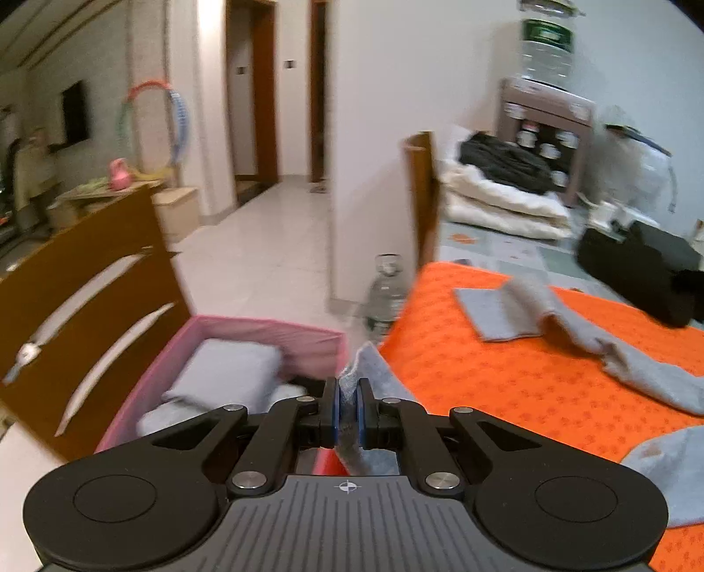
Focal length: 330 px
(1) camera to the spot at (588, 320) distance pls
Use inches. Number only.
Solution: 14.8
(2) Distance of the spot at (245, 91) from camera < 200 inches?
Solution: yes
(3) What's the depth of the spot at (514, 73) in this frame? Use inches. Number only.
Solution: 31.0
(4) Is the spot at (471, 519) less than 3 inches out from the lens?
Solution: yes
